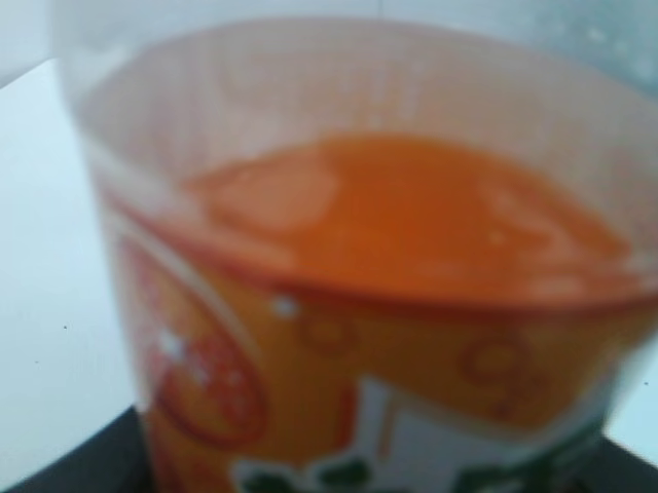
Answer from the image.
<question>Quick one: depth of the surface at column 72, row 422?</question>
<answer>Approximately 17.9 cm.</answer>
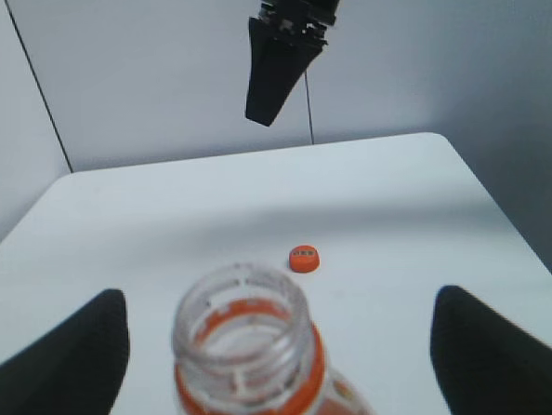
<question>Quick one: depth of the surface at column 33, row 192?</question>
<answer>Approximately 67.3 cm.</answer>
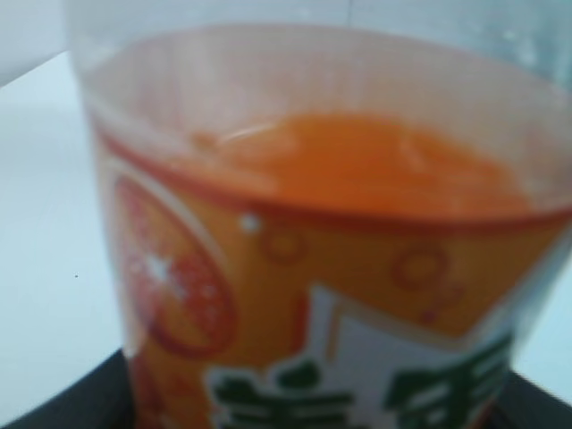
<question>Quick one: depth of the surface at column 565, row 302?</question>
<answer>Approximately 20.7 cm.</answer>
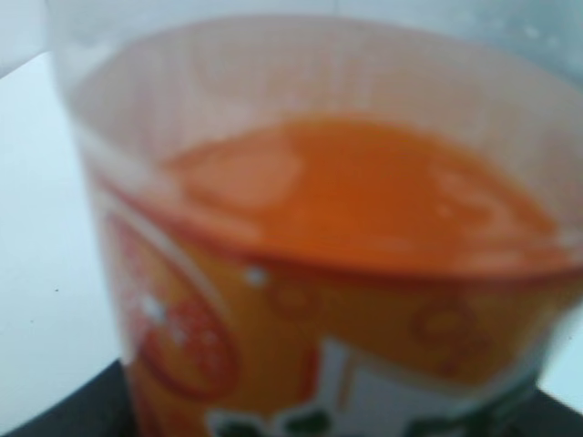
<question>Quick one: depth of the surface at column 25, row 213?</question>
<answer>Approximately 25.2 cm.</answer>
